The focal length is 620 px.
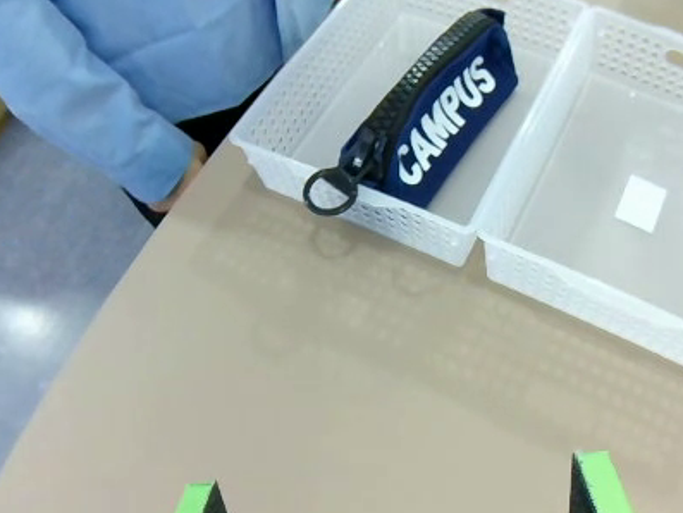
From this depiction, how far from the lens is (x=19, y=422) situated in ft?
4.89

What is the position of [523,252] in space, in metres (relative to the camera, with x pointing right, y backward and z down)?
(0.125, -0.418, -0.004)

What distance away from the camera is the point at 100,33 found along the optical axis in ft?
1.80

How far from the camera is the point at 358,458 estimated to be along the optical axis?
433 mm

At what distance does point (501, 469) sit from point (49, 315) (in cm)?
155.0

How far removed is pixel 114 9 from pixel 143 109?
0.10 m

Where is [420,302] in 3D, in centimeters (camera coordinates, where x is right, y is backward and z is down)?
(6.2, -48.7, 3.5)

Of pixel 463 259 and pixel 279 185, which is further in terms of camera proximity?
pixel 279 185

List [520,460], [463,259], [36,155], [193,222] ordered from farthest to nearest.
[36,155], [193,222], [463,259], [520,460]

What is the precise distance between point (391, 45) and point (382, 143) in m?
0.21

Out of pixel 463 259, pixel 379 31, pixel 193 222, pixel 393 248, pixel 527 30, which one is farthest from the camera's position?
pixel 379 31

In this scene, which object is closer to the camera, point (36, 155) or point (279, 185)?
point (279, 185)

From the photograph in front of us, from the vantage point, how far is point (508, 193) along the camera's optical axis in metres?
0.46

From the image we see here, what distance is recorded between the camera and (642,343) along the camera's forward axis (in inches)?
17.07

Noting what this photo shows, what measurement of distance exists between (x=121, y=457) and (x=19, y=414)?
1286 millimetres

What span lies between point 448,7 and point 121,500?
0.56 m

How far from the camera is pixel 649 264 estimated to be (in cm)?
47.4

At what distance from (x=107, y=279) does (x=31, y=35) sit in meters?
1.30

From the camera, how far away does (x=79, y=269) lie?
170.1cm

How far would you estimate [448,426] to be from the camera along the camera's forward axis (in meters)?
0.44

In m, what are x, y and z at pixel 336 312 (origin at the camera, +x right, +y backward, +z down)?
(-0.004, -0.492, 0.044)

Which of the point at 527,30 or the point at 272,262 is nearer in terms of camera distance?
the point at 272,262

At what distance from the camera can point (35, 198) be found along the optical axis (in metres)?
1.86
